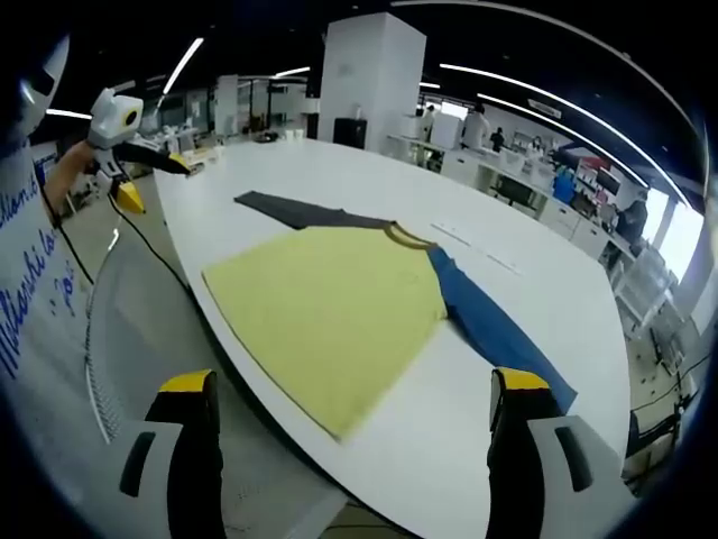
The direct distance between the white table located at column 539, row 281 and the yellow shirt located at column 332, row 308 works out to 0.5 meters.
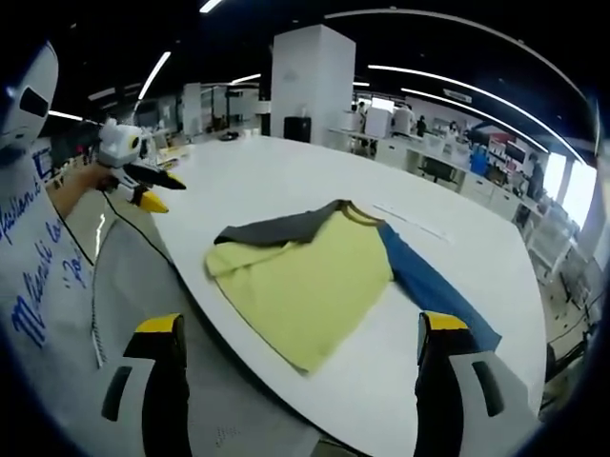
The direct distance between the white table located at column 286, row 181 and the yellow shirt located at column 305, row 277 works out to 0.5 meters.
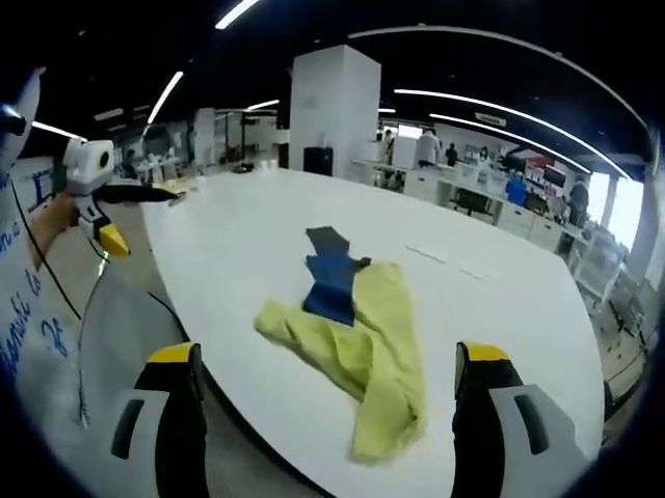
The direct distance between the surface at column 363, row 115 and the surface at column 278, row 208 works out to 2.9 meters.
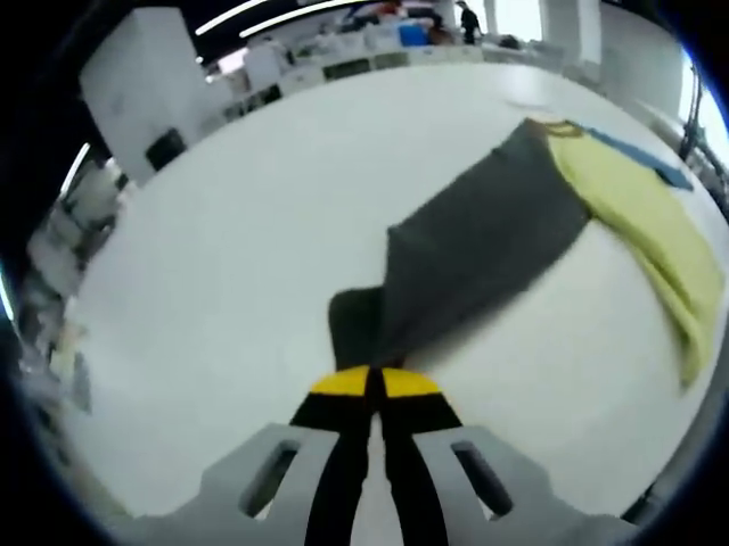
The direct distance between the grey sleeve located at column 480, row 256 and the surface at column 351, row 341 works out to 0.1 meters.
